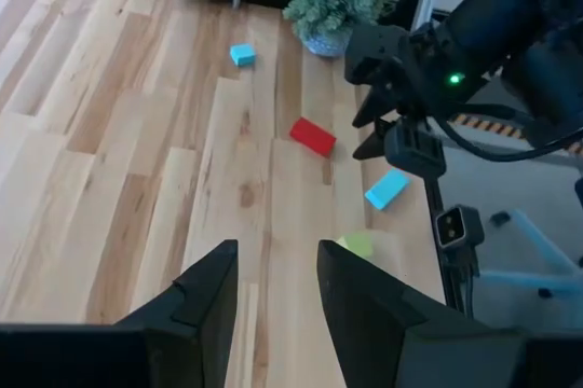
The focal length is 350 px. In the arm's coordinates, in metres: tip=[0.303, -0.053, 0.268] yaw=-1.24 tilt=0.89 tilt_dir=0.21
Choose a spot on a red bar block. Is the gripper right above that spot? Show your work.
Red bar block: pixel (308, 134)
Going straight down, the gripper lands at: (222, 358)
Offset right in the picture ≈ 0.109 m
Offset up in the picture ≈ 0.289 m
Picture right, in the arm's axes = (cos(yaw), sin(yaw)) = (cos(-1.24), sin(-1.24)) = (0.325, -0.946)
Picture up, in the arm's axes = (-sin(yaw), cos(yaw)) = (0.946, 0.325)
Move = offset right × picture right + offset up × picture up = 0.109 × (0.325, -0.946) + 0.289 × (0.946, 0.325) = (0.309, -0.009) m
Target = tip + move = (0.303, -0.053) + (0.309, -0.009) = (0.612, -0.062) m
Length of the move = √(0.309² + (-0.009)²) = 0.309 m
Lined up (within 0.02 m)? 0.309 ≥ 0.02, so no
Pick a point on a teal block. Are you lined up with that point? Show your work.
Teal block: pixel (390, 186)
Going straight down, the gripper lands at: (222, 358)
Offset right in the picture ≈ 0.215 m
Offset up in the picture ≈ 0.211 m
Picture right, in the arm's axes = (cos(yaw), sin(yaw)) = (cos(-1.24), sin(-1.24)) = (0.325, -0.946)
Picture up, in the arm's axes = (-sin(yaw), cos(yaw)) = (0.946, 0.325)
Move = offset right × picture right + offset up × picture up = 0.215 × (0.325, -0.946) + 0.211 × (0.946, 0.325) = (0.269, -0.135) m
Target = tip + move = (0.303, -0.053) + (0.269, -0.135) = (0.572, -0.188) m
Length of the move = √(0.269² + (-0.135)²) = 0.301 m
Lined up (within 0.02 m)? 0.301 ≥ 0.02, so no
